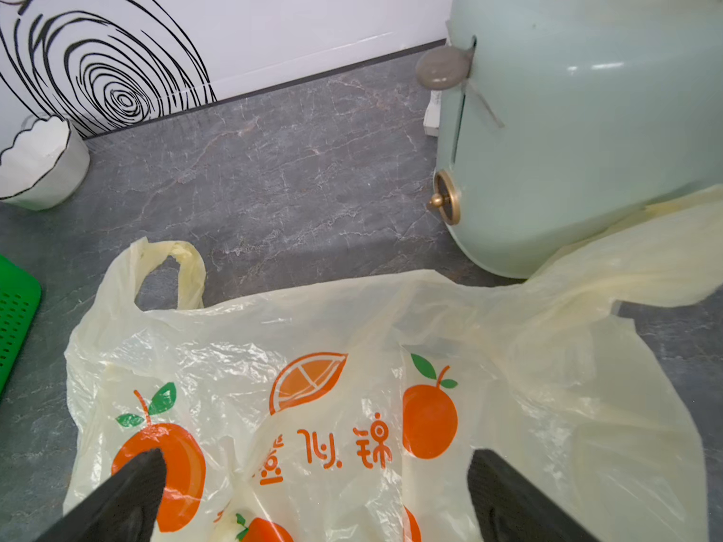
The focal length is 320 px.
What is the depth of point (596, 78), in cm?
11.9
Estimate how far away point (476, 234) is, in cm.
22.4
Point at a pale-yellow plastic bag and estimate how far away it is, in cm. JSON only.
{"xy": [476, 380], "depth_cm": 22.3}
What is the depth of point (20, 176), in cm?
48.3
